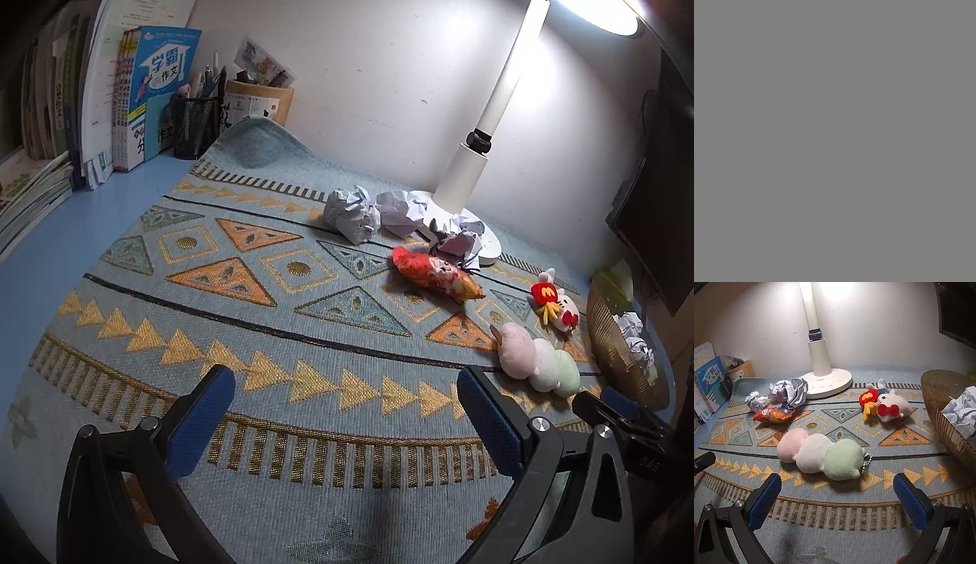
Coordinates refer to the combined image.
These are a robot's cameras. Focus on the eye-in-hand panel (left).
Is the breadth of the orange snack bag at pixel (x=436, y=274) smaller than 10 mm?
no
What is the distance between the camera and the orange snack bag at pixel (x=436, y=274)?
8.4 in
